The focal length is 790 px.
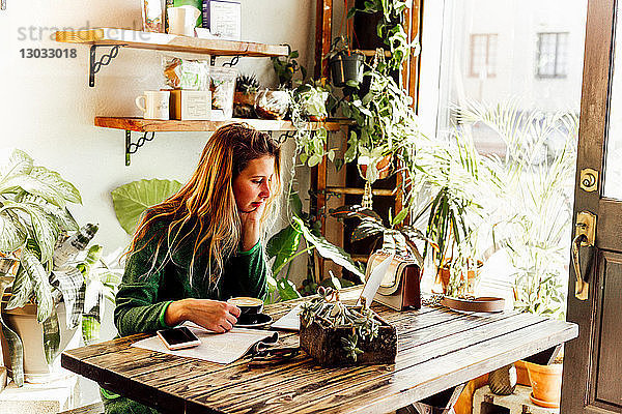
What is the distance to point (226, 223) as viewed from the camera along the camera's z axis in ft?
7.69

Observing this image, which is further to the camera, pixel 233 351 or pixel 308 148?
pixel 308 148

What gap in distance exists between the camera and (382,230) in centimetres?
352

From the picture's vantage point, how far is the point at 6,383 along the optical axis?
275 centimetres

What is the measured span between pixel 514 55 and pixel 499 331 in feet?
5.61

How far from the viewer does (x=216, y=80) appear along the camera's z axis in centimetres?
333

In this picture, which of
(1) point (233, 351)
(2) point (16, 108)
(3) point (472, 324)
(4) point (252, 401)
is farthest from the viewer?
(2) point (16, 108)

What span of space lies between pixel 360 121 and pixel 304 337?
6.23ft

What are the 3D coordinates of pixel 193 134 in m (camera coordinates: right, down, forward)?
(-0.53, -0.33, 3.56)

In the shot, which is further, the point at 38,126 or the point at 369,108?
the point at 369,108

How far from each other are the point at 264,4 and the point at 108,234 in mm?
1326

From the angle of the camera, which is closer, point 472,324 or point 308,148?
point 472,324

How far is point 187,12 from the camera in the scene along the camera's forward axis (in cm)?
312

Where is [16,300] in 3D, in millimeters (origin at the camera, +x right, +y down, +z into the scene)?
(-962, 306, 2568)

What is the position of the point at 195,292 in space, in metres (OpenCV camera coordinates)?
(-0.35, 0.26, 2.36)

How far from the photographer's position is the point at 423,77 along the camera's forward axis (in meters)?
3.87

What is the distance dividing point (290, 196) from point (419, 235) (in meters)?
0.70

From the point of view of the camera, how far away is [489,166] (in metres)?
3.46

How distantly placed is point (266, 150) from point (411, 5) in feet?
5.46

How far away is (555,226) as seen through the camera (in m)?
3.39

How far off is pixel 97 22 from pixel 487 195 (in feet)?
5.93

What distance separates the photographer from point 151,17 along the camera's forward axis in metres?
3.11

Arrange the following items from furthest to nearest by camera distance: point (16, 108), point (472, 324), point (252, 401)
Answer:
point (16, 108) → point (472, 324) → point (252, 401)
